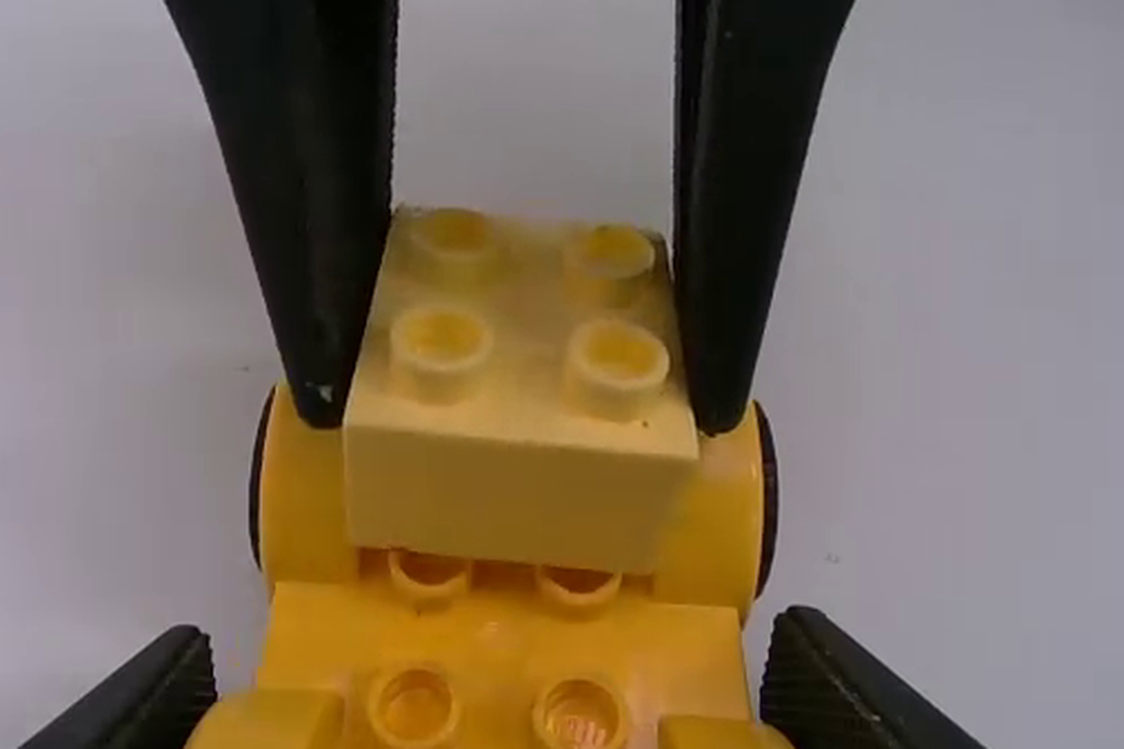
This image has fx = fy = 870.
range to the yellow block at pixel (x=520, y=425) - 7.9 centimeters.
the yellow block at pixel (x=520, y=425) est. width - 3.2 centimeters.
